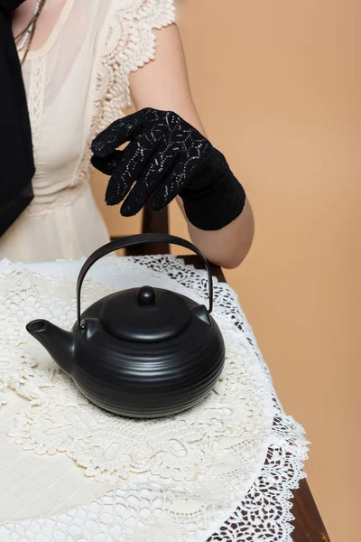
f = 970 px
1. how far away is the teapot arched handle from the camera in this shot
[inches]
It's roughly 38.6 in from the lens.
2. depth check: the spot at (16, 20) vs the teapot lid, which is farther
The spot at (16, 20), I'd say.
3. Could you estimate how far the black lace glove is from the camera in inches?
41.9 in.
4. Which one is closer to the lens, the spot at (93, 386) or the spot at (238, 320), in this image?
That's the spot at (93, 386).
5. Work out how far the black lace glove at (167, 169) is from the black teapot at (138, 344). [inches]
approx 8.9 in
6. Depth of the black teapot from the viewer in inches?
Looks like 36.9 in.
